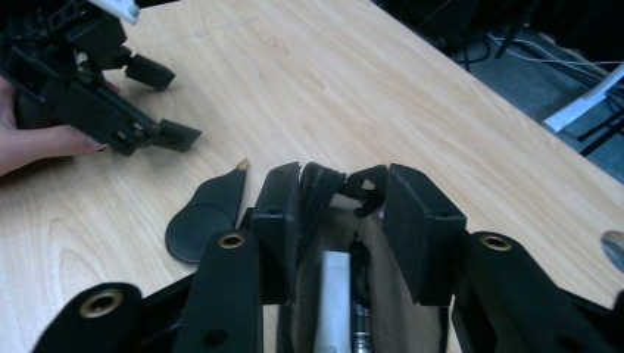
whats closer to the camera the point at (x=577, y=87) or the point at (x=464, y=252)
The point at (x=464, y=252).
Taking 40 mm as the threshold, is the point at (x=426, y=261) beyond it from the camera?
Yes.
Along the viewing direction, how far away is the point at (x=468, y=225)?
287 mm.
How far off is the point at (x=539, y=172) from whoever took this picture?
337 mm.
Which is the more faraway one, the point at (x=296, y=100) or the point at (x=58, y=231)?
The point at (x=296, y=100).
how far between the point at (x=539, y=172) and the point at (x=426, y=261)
339 mm.
